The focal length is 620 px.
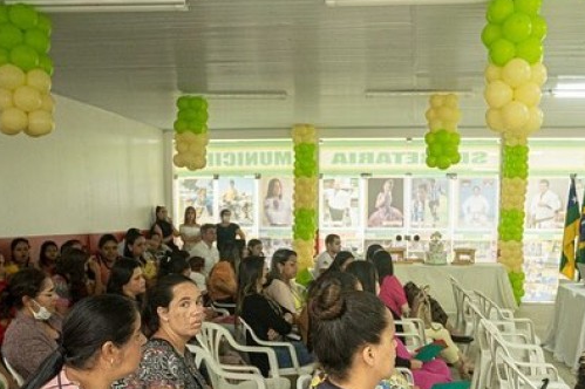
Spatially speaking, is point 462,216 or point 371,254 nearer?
point 371,254

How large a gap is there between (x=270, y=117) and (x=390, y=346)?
9.04 metres

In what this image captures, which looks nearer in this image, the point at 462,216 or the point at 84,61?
the point at 84,61

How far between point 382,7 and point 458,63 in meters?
1.88

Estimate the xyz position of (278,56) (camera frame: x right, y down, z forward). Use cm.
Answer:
(-10, -129, 625)

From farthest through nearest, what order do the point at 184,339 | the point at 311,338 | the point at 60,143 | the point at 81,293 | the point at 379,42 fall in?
the point at 60,143, the point at 379,42, the point at 81,293, the point at 184,339, the point at 311,338

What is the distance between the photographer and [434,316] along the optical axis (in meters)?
5.42

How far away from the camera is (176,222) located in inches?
495

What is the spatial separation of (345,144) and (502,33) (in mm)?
7253

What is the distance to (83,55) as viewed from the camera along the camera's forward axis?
6426 millimetres

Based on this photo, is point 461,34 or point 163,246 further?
point 163,246

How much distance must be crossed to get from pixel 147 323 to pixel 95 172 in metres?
7.58

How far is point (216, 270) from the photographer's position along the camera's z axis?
18.3 feet

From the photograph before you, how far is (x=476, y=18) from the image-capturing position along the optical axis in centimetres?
482

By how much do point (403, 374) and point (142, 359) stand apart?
121 centimetres

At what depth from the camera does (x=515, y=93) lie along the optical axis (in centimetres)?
410

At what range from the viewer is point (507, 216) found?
9.07m

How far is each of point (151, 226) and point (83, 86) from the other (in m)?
3.65

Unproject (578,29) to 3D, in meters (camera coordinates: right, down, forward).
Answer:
(2.37, -1.35, 5.08)

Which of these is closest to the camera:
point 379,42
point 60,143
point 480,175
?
point 379,42

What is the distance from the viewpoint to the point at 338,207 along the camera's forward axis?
1148 centimetres

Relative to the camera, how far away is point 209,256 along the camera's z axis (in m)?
8.43

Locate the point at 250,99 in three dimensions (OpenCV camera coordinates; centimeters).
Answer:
(-51, -120, 845)
